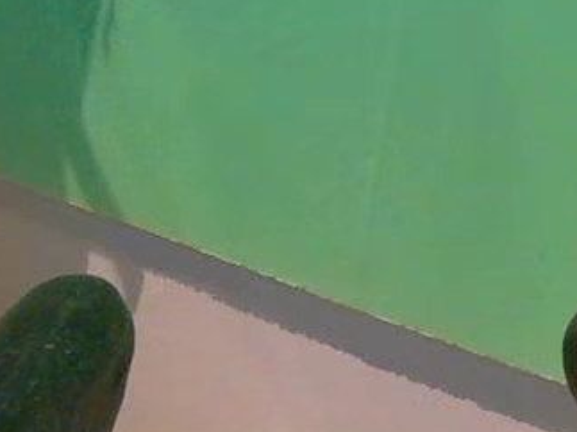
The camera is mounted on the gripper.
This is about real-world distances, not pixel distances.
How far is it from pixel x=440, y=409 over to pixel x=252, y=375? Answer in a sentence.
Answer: Pixel x=440, y=409 and pixel x=252, y=375 sit about 10.9 cm from each other.
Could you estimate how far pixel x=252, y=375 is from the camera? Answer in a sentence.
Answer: In camera coordinates, pixel x=252, y=375 has a depth of 40.3 cm.
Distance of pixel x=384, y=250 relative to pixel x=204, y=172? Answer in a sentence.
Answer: The distance of pixel x=204, y=172 from pixel x=384, y=250 is about 8.0 cm.
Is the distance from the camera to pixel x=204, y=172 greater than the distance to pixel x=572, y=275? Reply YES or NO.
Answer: YES
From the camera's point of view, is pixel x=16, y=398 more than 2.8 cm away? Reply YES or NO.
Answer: YES
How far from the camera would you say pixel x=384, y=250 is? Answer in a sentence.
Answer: Relative to the camera, pixel x=384, y=250 sits at a depth of 28.6 cm.
